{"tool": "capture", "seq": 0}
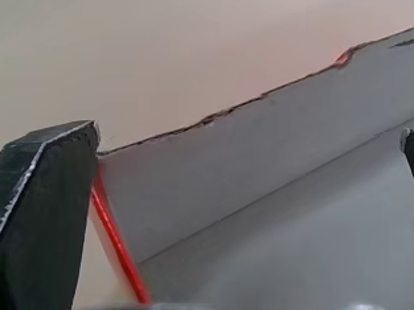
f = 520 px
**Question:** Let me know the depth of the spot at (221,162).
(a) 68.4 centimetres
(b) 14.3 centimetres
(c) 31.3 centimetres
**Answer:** (b) 14.3 centimetres

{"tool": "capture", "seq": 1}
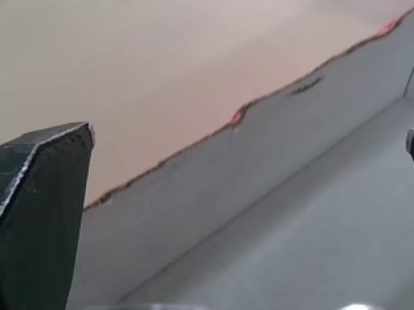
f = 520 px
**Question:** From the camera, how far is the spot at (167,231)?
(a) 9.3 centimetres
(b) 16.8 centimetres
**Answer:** (b) 16.8 centimetres

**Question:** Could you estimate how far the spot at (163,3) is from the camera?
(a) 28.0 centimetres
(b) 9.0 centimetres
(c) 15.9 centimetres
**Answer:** (a) 28.0 centimetres

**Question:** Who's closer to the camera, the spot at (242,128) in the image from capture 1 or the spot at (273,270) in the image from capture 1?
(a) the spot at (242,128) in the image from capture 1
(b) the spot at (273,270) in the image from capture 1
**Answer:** (a) the spot at (242,128) in the image from capture 1

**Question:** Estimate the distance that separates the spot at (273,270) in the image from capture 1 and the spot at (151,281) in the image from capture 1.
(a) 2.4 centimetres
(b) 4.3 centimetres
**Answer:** (b) 4.3 centimetres

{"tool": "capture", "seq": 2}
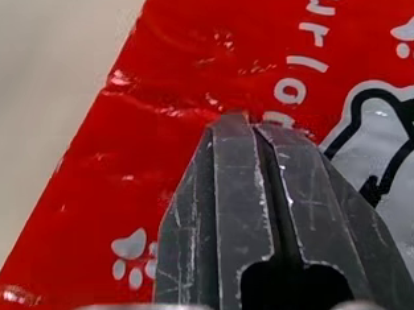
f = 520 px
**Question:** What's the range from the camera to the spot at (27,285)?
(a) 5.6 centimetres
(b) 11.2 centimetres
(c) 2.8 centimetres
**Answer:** (b) 11.2 centimetres

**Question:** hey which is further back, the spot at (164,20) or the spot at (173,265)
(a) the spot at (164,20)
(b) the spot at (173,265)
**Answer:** (a) the spot at (164,20)

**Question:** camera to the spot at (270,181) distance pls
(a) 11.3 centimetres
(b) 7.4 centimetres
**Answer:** (b) 7.4 centimetres

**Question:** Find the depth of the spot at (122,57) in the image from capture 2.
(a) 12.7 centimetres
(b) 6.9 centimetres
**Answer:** (a) 12.7 centimetres

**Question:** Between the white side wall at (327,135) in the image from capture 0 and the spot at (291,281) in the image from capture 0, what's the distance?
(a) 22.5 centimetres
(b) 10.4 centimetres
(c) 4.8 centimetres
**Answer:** (c) 4.8 centimetres

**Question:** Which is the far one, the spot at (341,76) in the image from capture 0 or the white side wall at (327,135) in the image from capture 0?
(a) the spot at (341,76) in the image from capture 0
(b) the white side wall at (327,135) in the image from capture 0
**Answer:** (b) the white side wall at (327,135) in the image from capture 0

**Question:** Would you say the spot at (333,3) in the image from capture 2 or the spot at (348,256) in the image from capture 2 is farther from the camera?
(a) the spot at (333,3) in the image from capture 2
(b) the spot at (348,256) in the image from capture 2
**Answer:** (a) the spot at (333,3) in the image from capture 2

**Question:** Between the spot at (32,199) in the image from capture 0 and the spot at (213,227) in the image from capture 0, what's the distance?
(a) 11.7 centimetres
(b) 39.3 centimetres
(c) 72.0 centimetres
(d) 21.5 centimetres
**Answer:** (a) 11.7 centimetres

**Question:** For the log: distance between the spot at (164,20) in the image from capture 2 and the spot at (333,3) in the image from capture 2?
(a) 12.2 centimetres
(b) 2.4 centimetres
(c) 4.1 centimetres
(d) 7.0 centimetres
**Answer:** (c) 4.1 centimetres

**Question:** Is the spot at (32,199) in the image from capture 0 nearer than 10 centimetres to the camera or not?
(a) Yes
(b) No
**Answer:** (a) Yes

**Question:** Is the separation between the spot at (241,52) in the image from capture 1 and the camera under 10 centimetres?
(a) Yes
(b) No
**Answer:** (b) No

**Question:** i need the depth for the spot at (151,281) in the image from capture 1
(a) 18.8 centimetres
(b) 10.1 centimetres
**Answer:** (a) 18.8 centimetres

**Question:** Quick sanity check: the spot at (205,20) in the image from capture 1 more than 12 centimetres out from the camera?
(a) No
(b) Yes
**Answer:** (b) Yes

